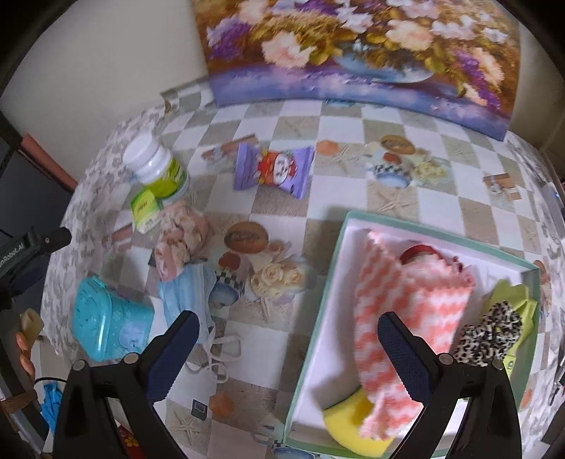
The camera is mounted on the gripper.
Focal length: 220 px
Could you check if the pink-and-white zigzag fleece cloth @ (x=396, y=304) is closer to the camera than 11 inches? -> yes
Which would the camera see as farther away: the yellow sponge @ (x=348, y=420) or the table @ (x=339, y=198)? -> the table
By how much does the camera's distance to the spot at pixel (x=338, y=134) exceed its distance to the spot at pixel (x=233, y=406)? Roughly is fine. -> 4 inches
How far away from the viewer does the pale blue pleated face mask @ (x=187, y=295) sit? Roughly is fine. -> 8 inches
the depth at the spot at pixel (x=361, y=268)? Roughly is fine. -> 8 inches
